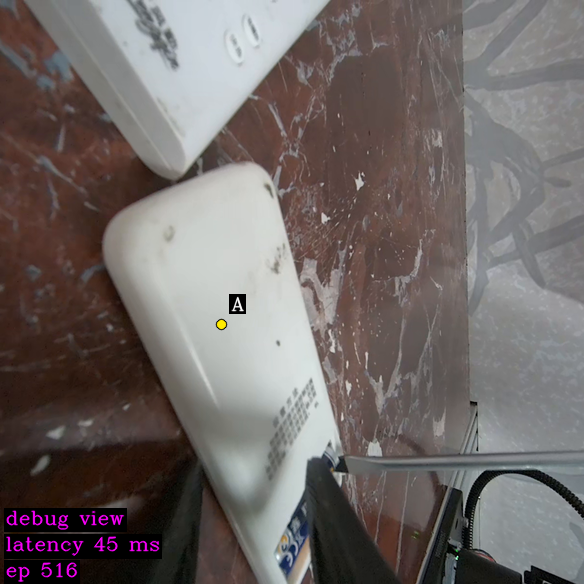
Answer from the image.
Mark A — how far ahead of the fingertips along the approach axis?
1.2 cm.
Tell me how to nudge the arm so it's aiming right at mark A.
0.7 cm to the left / 4.1 cm up.
